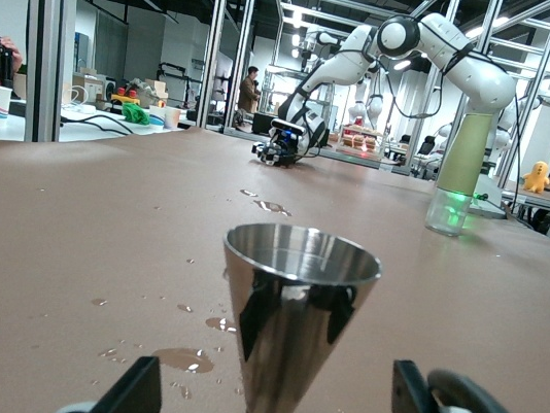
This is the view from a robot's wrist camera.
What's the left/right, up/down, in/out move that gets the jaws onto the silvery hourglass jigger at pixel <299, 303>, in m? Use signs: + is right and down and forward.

0.010, -0.049, -0.061

